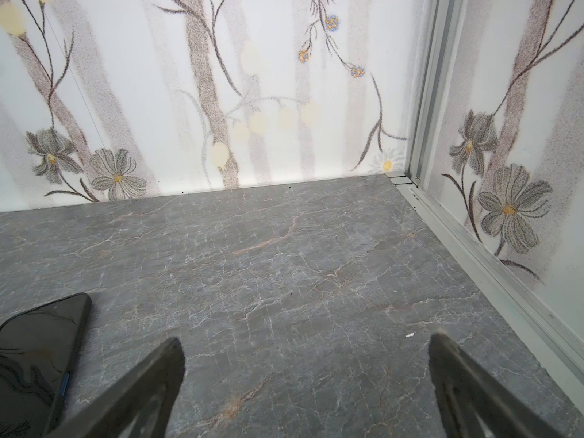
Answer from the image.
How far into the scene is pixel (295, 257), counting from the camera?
Its depth is about 315 millimetres.
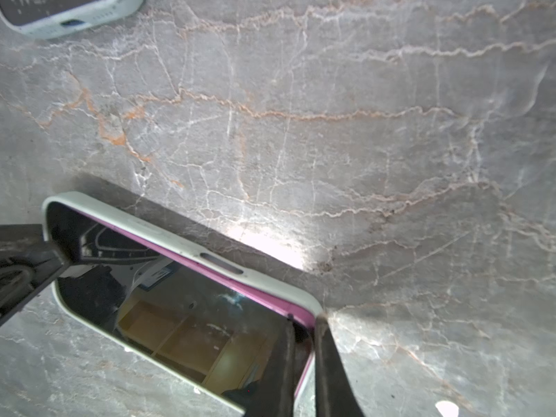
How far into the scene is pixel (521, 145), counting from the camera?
Its depth is about 68 millimetres.
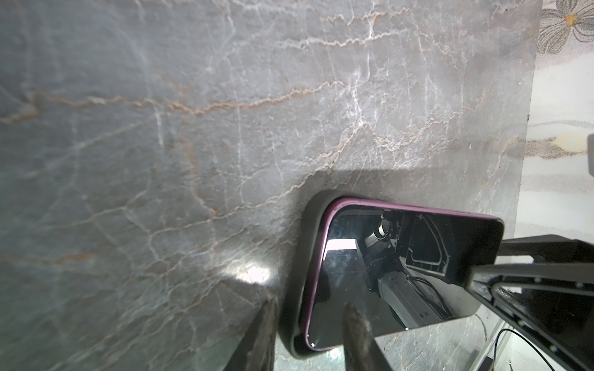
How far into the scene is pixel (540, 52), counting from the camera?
Its depth is about 412 millimetres.
